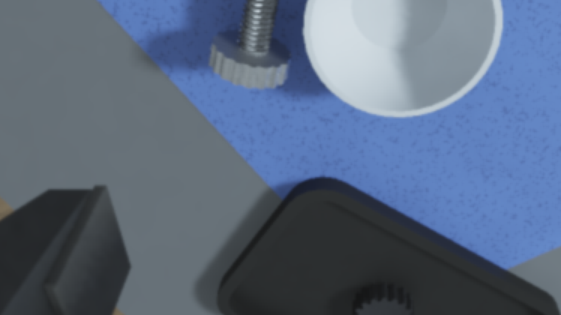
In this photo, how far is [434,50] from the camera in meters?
0.320

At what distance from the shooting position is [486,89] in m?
0.338

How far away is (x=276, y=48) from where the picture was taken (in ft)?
1.057

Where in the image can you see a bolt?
(252, 42)

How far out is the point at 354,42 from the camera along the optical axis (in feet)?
1.059

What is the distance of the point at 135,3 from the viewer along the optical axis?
1.088 feet

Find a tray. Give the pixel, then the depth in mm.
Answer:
(378, 245), 403 mm

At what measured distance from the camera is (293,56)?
33.9 centimetres

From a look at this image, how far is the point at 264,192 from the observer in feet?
1.286

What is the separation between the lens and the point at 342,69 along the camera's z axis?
31.8 centimetres

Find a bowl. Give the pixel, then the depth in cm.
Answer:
(402, 23), 31.8 cm
